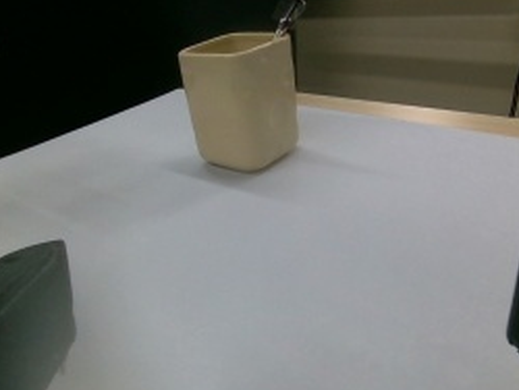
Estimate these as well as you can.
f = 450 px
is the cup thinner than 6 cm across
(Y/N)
N
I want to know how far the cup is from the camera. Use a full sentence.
The camera is separated from the cup by 36.8 cm.
